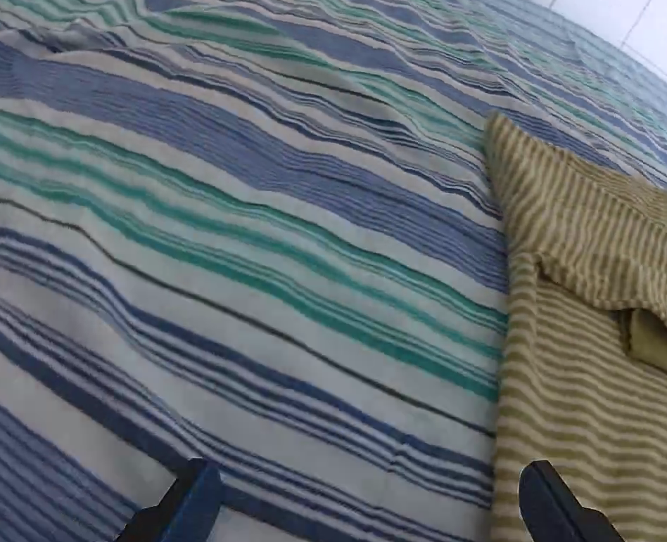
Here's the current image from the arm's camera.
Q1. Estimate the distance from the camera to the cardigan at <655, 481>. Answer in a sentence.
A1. The cardigan at <655, 481> sits about 13 centimetres away.

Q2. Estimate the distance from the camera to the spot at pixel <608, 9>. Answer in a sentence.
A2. The spot at pixel <608, 9> sits about 149 centimetres away.

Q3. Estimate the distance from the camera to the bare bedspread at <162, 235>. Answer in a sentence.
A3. The bare bedspread at <162, 235> sits about 17 centimetres away.

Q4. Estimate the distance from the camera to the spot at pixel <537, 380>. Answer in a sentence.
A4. The spot at pixel <537, 380> sits about 15 centimetres away.

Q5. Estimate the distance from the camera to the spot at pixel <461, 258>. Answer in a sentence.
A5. The spot at pixel <461, 258> sits about 20 centimetres away.

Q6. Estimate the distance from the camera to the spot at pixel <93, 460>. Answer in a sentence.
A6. The spot at pixel <93, 460> sits about 10 centimetres away.

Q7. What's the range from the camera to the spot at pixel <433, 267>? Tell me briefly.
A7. Maybe 19 centimetres.

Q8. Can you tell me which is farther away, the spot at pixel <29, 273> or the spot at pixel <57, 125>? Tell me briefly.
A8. Looks like the spot at pixel <57, 125>.

